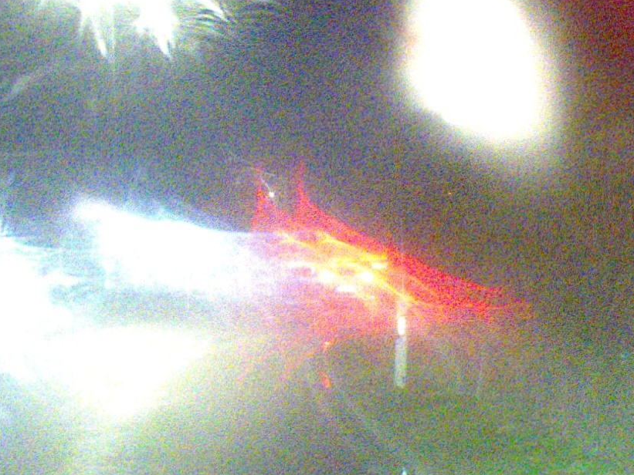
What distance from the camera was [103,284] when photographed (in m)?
70.6

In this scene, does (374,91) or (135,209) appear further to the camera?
(135,209)

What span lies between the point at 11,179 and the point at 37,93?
2378 mm

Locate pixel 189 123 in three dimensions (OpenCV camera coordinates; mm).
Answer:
(-3389, -3020, 70573)

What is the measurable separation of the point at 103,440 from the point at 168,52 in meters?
10.4

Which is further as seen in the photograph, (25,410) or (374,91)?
(25,410)

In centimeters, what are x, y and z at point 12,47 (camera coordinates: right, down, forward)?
(-807, -503, 7011)

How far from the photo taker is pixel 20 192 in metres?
70.3

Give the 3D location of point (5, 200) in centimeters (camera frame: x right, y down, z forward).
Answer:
(-830, -98, 7017)

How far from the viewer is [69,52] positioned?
7029 cm

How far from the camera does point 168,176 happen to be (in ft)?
232

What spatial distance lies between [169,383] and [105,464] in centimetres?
277

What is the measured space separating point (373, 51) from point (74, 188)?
4640 centimetres

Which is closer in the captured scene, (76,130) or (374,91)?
(374,91)

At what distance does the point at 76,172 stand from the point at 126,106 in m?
2.20

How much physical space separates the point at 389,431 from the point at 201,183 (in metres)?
46.2

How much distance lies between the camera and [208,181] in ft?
232

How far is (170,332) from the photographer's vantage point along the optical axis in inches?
2779

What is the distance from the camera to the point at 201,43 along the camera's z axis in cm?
7054

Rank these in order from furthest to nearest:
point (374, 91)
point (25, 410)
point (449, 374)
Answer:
point (25, 410) → point (449, 374) → point (374, 91)

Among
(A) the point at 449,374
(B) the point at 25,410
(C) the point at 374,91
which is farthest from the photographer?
(B) the point at 25,410

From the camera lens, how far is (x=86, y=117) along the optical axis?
70.5m

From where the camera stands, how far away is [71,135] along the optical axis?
2773 inches
